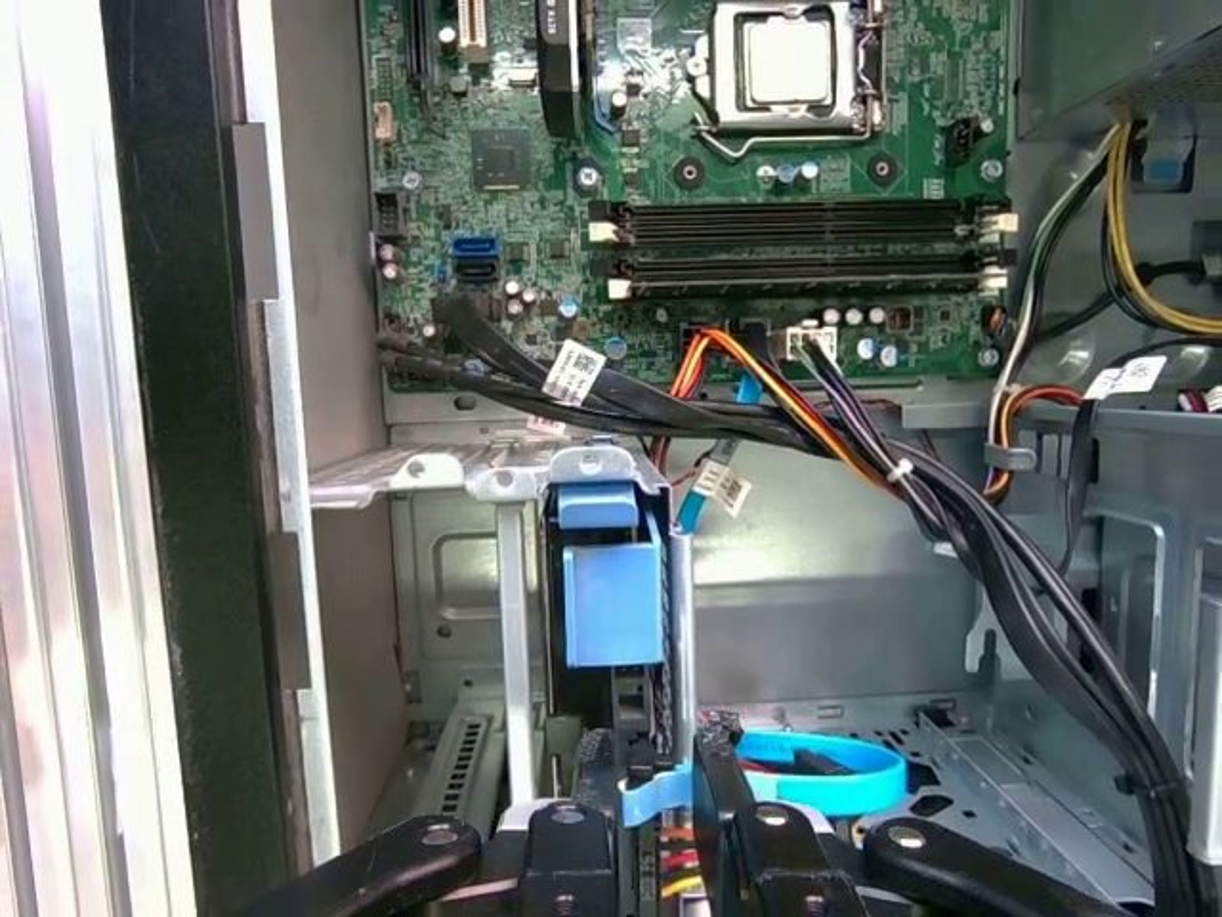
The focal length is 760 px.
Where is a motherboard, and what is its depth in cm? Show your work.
Pixel: (646, 172)
Edges: (373, 191), (1005, 191)
Size in the image = 1005 − 373 = 632 px
True size ≈ 24.3 cm
Distance = focal length × true size ÷ size in the image = 760 × 24.3 ÷ 632 = 29.2 cm
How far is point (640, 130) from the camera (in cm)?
28.5
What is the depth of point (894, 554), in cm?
32.7
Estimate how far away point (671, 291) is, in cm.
27.9
